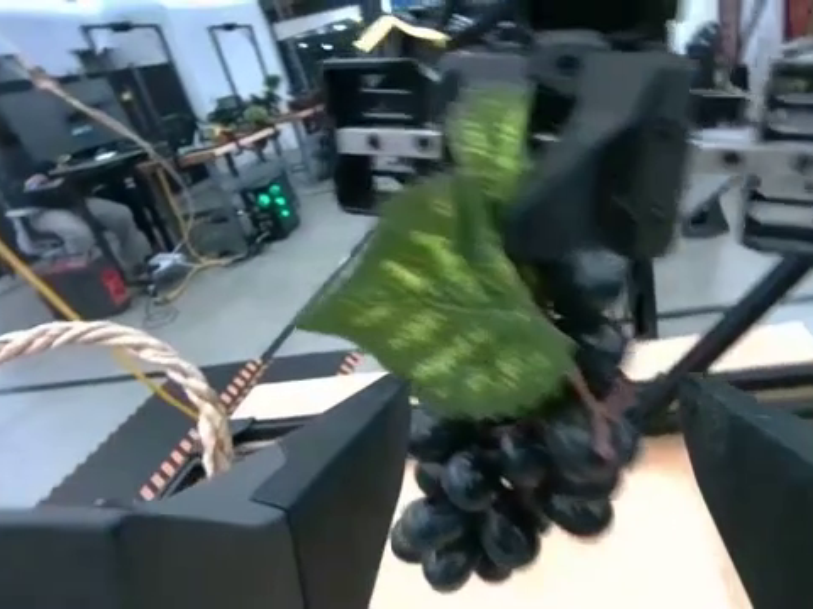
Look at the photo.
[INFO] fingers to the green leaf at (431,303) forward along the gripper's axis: 14 mm.
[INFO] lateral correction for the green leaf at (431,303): Left.
